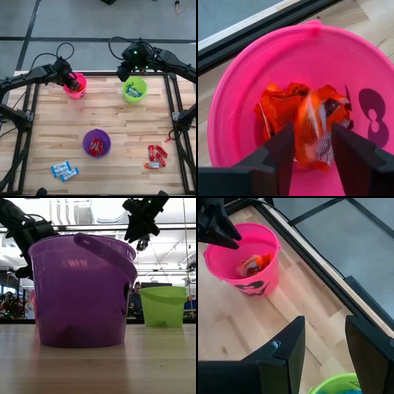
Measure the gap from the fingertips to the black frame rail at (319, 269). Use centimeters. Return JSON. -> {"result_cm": 35.2}
